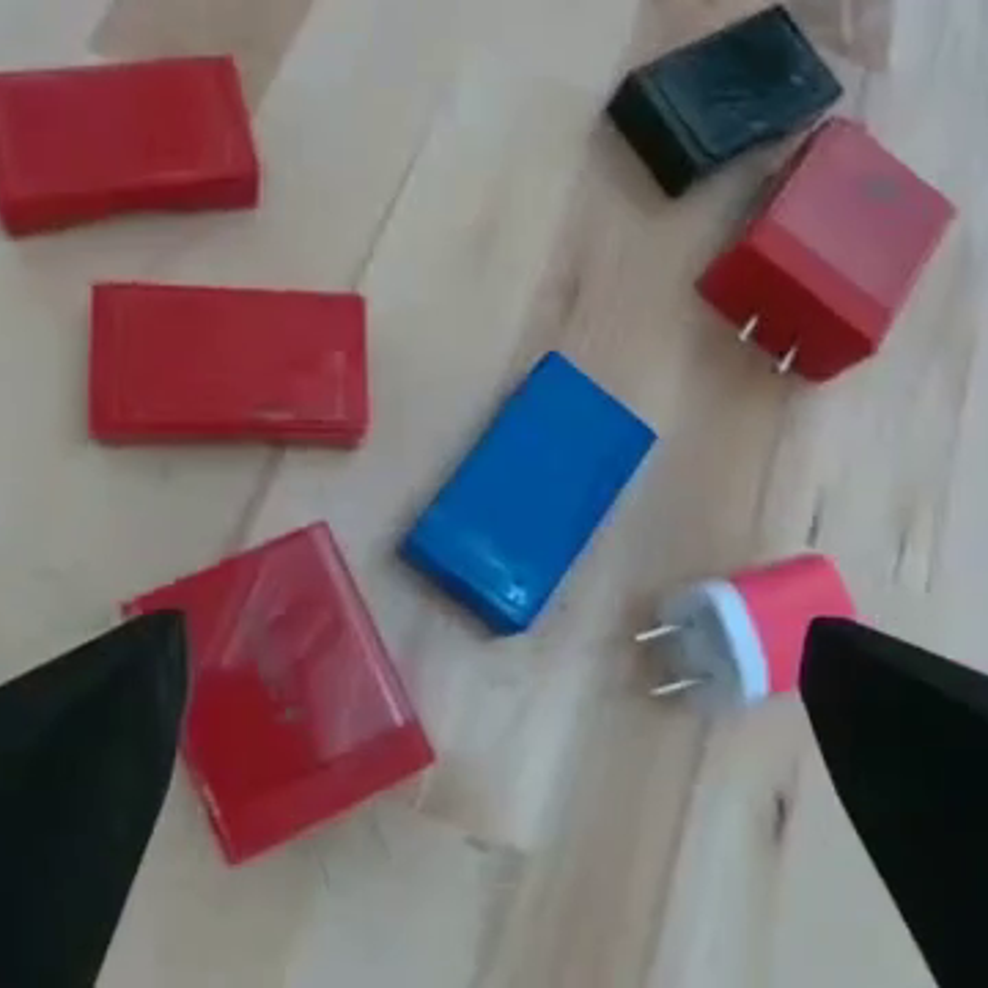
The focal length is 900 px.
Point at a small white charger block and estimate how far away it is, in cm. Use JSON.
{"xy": [731, 621], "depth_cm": 19.8}
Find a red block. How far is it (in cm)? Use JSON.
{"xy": [108, 138], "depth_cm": 21.0}
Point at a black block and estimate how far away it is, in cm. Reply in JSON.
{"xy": [736, 86], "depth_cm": 25.4}
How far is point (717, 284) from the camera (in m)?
0.245
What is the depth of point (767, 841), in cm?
21.8
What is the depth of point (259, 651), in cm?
17.9
